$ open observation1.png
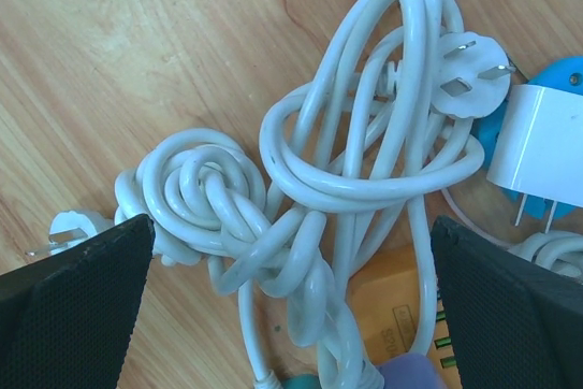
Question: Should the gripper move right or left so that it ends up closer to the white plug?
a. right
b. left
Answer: a.

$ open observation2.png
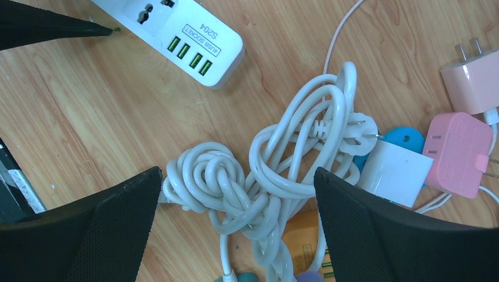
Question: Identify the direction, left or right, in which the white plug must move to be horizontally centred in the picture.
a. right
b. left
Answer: b.

